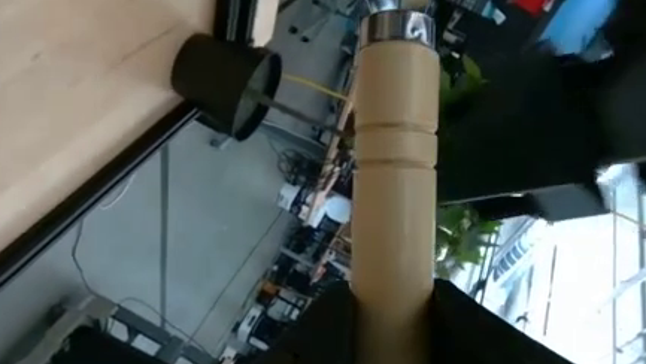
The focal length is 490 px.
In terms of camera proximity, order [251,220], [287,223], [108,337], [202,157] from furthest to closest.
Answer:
1. [287,223]
2. [251,220]
3. [202,157]
4. [108,337]

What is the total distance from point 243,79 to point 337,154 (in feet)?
7.733

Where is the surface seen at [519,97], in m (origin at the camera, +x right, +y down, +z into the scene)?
(0.060, -0.025, 0.147)

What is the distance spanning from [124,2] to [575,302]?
13.365 ft

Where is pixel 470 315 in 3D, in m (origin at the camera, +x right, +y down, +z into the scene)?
(0.025, 0.023, 0.081)

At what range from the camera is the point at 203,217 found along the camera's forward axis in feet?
12.137

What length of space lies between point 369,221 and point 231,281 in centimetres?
529.9

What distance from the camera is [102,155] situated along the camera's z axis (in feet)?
1.752

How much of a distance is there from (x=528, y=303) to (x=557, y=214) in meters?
4.340

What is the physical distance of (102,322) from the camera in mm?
2440

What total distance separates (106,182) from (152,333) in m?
2.445

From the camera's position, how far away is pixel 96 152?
523mm

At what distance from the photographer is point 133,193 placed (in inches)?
99.95

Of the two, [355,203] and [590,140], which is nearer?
[355,203]

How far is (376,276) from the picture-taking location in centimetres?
9.0

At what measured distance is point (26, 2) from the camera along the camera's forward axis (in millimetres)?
360

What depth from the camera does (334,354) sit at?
6.9 centimetres

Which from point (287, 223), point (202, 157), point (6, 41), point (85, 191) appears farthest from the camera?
point (287, 223)

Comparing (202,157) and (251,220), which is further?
(251,220)

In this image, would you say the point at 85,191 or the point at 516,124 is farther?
the point at 85,191

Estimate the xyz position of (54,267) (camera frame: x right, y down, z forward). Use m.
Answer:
(-1.198, 0.387, 2.157)

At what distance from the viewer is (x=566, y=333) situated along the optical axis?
3.606 m

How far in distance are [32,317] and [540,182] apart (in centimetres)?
250.7
